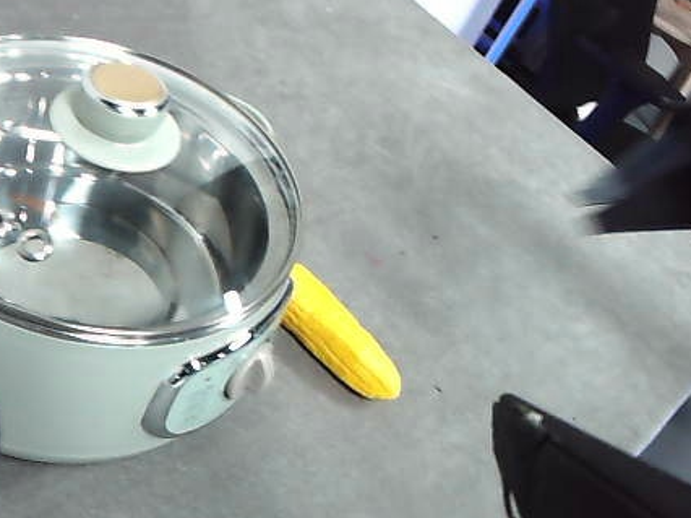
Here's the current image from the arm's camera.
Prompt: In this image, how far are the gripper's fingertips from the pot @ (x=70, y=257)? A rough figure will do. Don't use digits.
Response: sixteen inches

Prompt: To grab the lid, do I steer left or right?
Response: left

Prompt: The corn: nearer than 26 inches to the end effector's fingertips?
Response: yes

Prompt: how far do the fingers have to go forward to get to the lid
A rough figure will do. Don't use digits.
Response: fifteen inches

